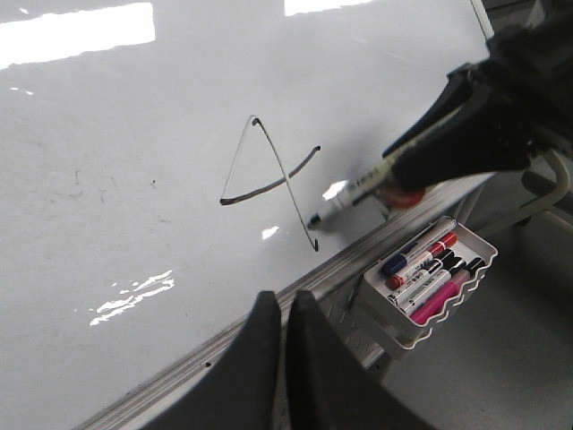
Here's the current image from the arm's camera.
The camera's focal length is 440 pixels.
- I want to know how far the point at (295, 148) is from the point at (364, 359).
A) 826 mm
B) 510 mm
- B
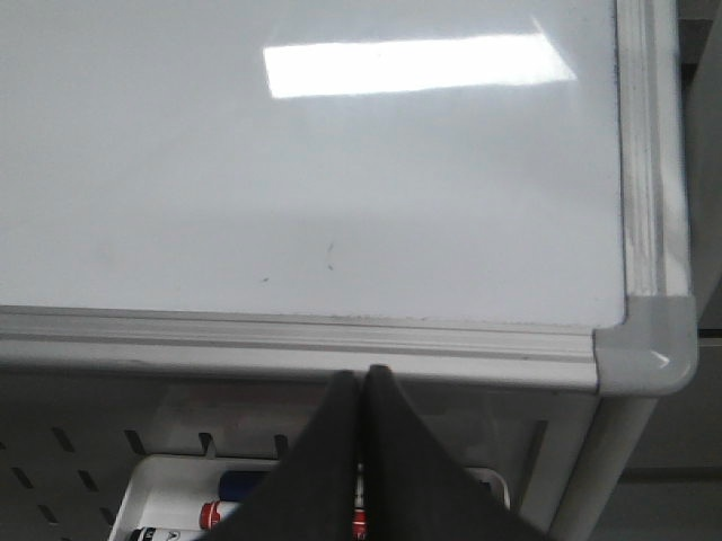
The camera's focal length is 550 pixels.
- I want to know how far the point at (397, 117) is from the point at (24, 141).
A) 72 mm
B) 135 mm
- B
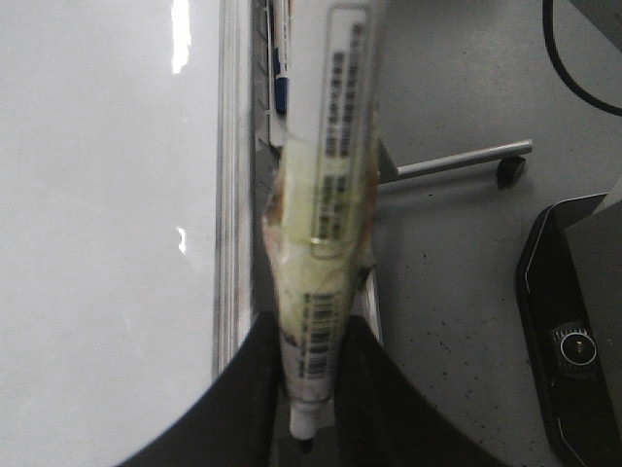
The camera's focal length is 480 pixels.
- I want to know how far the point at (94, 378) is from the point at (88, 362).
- 7 mm
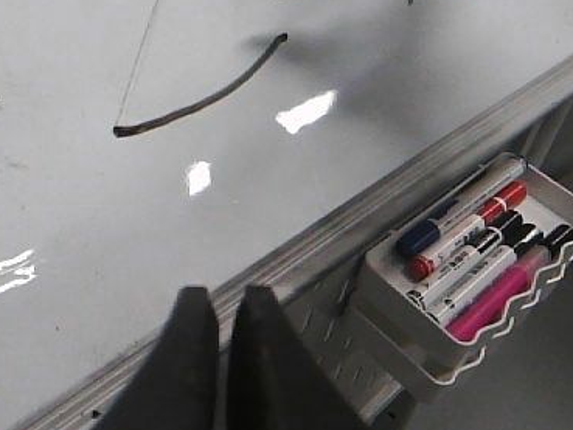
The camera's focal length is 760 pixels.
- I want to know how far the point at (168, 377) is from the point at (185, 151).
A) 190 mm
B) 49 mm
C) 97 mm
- A
